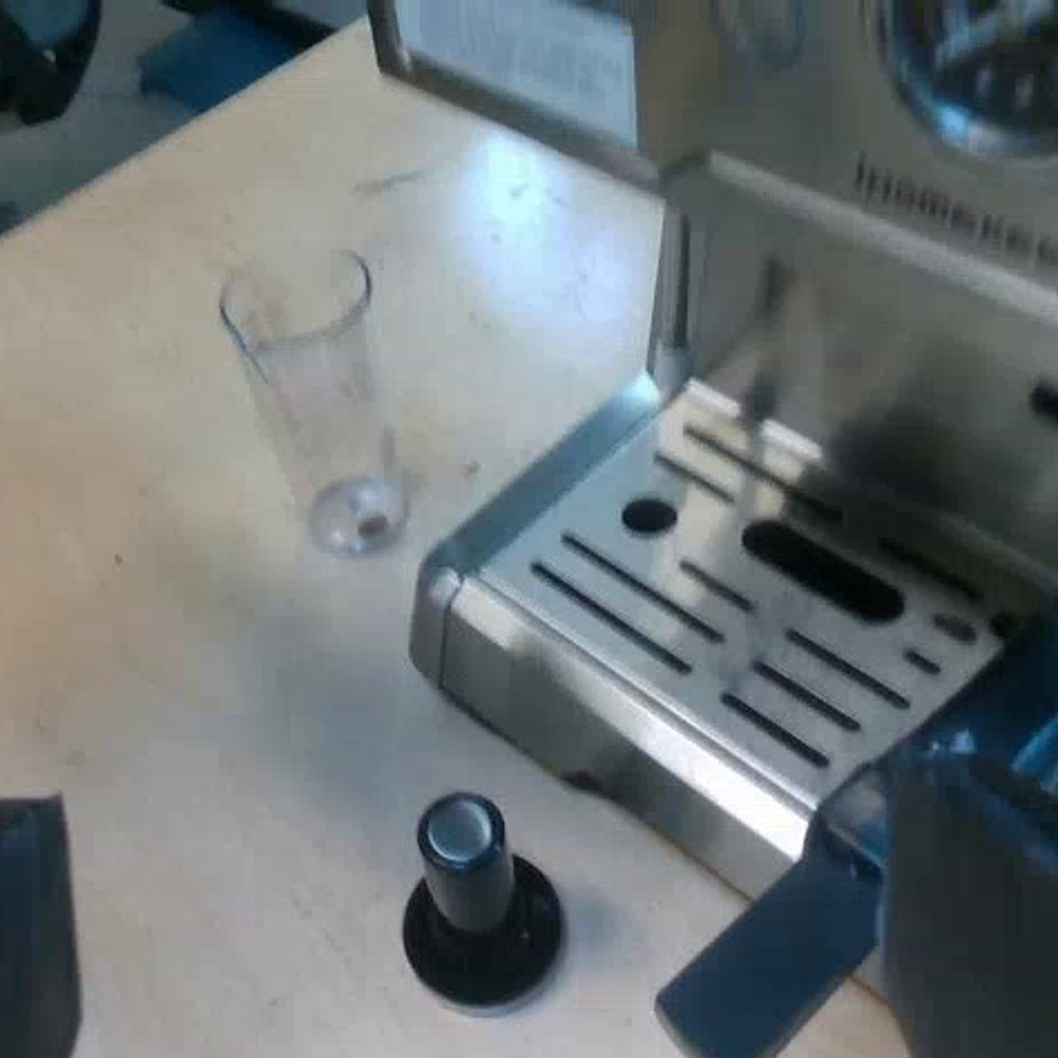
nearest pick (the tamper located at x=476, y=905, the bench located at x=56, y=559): tamper
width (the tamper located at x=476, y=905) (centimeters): 4.6
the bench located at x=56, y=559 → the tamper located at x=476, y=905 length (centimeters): 25.6
